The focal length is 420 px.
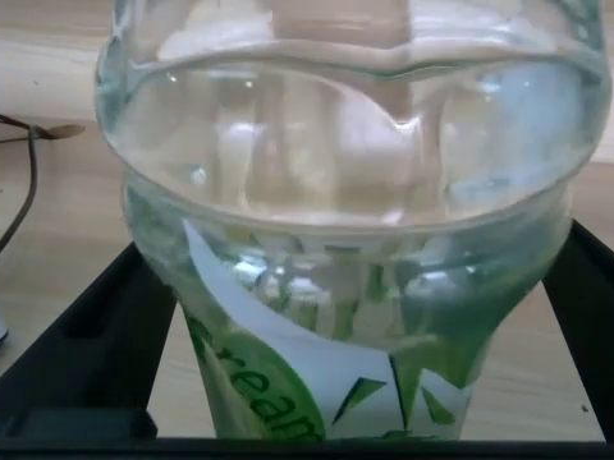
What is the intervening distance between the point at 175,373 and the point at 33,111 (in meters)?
0.483

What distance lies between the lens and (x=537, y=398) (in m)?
0.190

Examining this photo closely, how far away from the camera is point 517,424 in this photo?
0.180 meters

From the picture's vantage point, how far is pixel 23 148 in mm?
455

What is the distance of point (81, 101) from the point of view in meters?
0.518

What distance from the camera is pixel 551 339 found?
216 millimetres

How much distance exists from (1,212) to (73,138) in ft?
0.511

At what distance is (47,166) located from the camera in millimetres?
422

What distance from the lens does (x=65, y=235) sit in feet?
1.051

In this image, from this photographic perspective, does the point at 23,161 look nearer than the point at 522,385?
No

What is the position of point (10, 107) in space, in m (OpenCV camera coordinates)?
(-0.370, -0.154, 0.551)

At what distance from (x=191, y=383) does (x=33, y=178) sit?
0.283m

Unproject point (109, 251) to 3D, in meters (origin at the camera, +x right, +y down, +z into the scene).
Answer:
(-0.136, 0.015, 0.302)

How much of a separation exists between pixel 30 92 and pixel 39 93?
1.3cm

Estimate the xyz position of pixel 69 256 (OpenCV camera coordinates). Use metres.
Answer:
(-0.163, 0.018, 0.301)

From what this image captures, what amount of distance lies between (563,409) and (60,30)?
1.854 ft

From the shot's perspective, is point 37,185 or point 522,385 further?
point 37,185

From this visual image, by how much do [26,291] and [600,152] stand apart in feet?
1.519

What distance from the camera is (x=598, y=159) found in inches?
14.50

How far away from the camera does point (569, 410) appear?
18.3 centimetres
